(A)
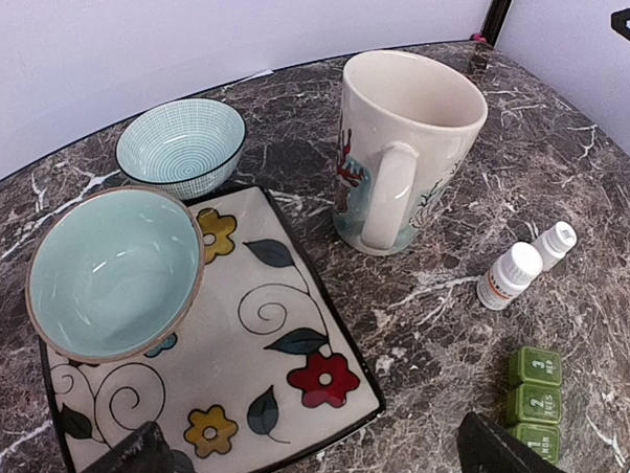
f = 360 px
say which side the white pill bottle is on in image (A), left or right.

right

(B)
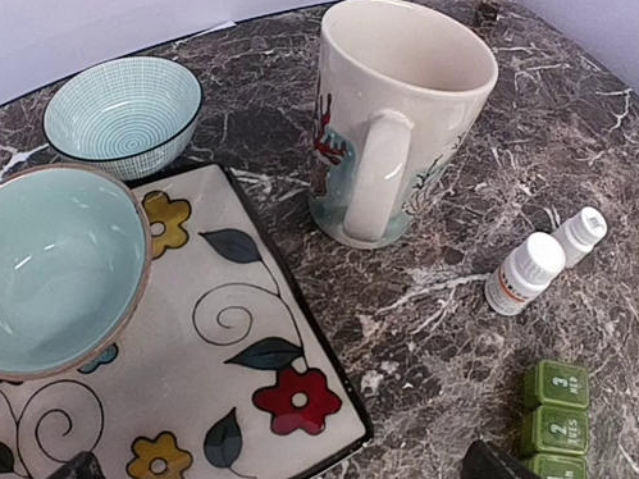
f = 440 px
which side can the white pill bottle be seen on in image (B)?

right

